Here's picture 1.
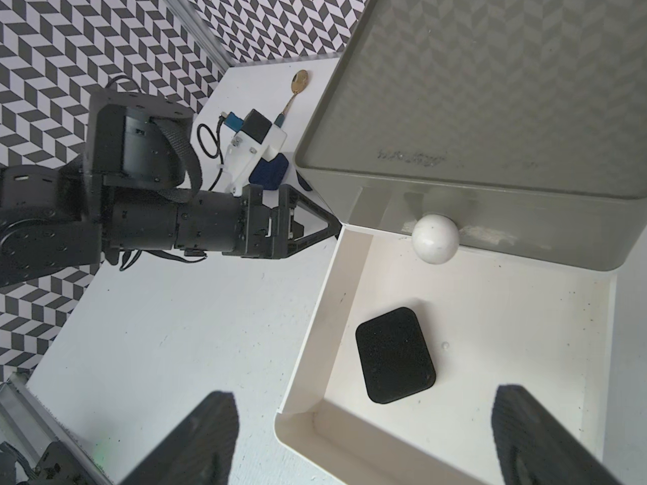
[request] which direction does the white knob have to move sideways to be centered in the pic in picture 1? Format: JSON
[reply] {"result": "left"}
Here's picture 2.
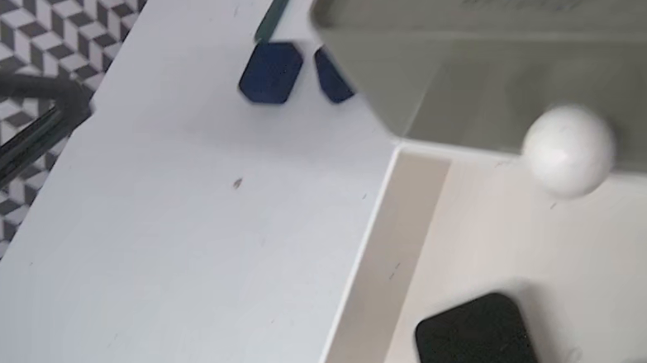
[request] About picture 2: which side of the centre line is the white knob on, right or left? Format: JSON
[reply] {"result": "right"}
